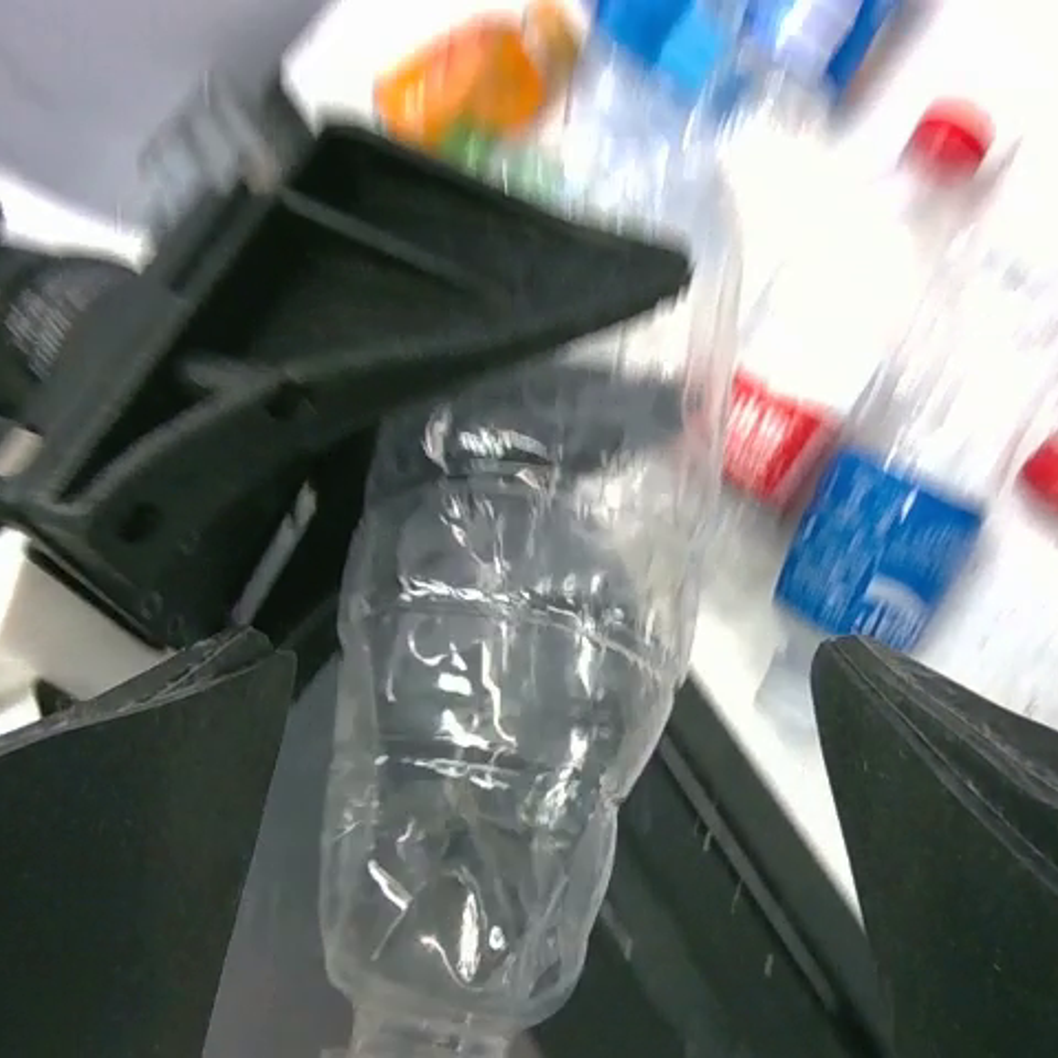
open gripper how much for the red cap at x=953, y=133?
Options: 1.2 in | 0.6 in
1.2 in
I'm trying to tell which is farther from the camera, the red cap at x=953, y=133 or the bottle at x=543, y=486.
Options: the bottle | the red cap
the red cap
